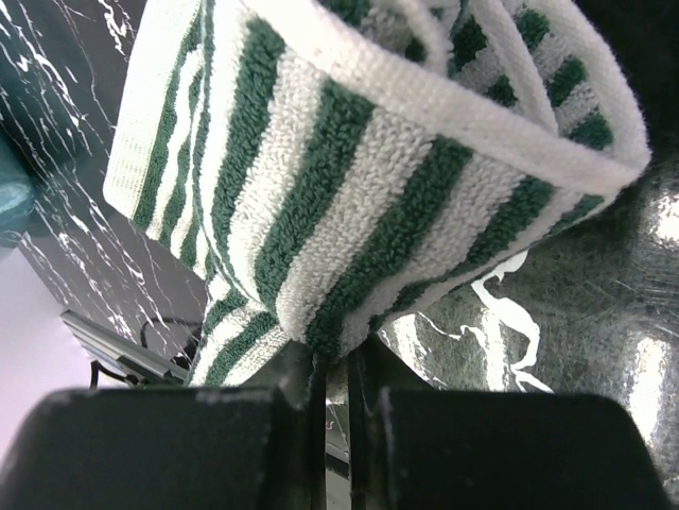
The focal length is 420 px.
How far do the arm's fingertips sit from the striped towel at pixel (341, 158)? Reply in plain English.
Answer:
Close to 84 millimetres.
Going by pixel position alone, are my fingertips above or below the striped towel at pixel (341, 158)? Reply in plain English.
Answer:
In the image, the fingertips are below the striped towel at pixel (341, 158).
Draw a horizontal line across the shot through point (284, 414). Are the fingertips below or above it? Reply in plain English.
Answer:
The fingertips appear above point (284, 414) in the shot.
